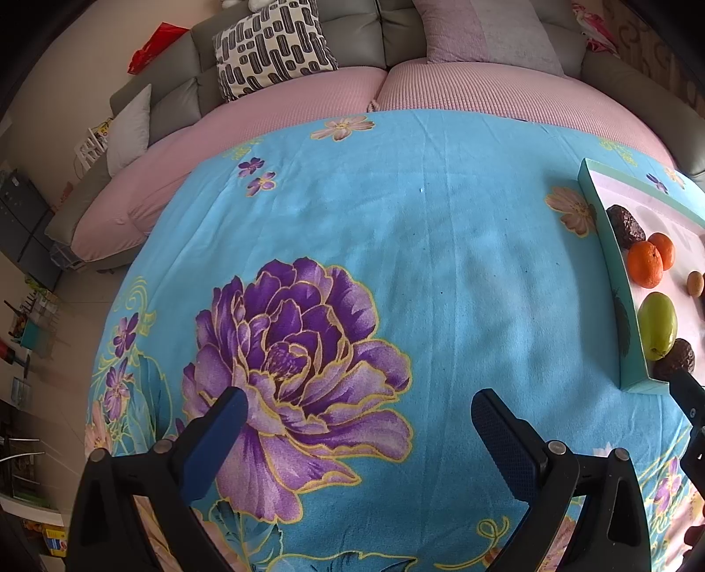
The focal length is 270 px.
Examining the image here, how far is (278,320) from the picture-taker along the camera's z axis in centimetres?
18.9

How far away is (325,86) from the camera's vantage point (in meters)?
0.476

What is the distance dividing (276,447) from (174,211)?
0.352 m

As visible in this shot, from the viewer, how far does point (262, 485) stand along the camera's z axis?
0.136m

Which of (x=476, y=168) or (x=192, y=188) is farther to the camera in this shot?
(x=192, y=188)

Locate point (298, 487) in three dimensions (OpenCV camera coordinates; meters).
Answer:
(-0.035, 0.106, 0.134)

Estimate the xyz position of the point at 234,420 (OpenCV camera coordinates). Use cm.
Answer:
(-4.8, 4.4, 9.3)

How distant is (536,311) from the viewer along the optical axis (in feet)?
0.497

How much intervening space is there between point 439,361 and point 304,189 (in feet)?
0.704

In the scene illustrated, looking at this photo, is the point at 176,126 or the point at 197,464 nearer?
the point at 197,464

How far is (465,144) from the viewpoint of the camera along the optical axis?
0.248 metres

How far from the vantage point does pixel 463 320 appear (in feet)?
0.530

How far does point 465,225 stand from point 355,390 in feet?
0.493

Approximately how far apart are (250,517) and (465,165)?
13.72 inches

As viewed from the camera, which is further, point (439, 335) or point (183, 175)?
point (183, 175)

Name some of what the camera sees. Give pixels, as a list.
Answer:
- tray (610, 246)

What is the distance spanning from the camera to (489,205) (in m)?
0.202

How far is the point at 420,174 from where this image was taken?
0.236m
